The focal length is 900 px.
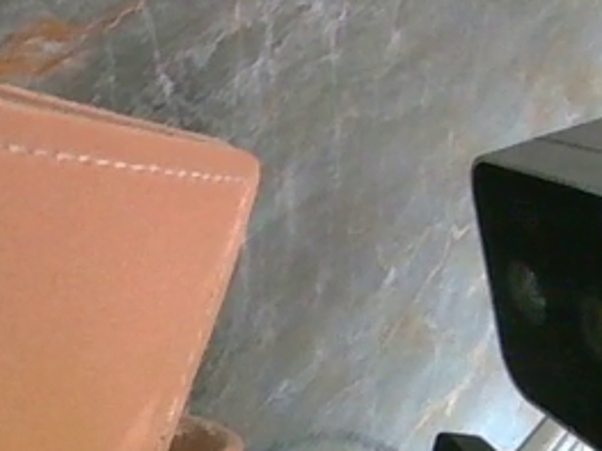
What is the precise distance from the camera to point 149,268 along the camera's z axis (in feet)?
0.279

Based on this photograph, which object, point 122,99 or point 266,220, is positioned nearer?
point 122,99

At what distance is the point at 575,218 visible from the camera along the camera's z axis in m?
0.128

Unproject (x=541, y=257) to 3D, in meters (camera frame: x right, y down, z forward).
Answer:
(0.034, 0.005, 0.140)

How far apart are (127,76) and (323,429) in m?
0.120

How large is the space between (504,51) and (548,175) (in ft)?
0.309

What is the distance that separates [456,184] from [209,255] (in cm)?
13.7

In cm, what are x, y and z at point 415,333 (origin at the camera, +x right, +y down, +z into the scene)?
(2.8, 2.7, 23.7)

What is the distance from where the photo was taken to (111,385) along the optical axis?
8.5cm

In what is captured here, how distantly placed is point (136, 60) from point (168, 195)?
2.6 cm

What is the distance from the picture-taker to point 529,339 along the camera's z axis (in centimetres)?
15.1

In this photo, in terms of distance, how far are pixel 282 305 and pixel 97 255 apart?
0.282ft

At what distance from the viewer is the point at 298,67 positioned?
0.137m

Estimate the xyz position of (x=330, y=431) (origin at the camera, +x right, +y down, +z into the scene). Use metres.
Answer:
(0.006, 0.046, 0.207)

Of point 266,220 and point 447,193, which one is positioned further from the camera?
point 447,193

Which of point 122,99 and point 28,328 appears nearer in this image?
point 28,328

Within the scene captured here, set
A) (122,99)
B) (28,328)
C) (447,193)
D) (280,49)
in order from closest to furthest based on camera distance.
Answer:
(28,328), (122,99), (280,49), (447,193)

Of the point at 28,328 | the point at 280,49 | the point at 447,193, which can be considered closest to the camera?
the point at 28,328

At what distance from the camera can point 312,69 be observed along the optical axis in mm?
141

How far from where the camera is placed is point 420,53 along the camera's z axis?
17.5cm

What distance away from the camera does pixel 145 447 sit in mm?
96

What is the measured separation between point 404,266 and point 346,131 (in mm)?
58

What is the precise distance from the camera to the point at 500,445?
400 mm
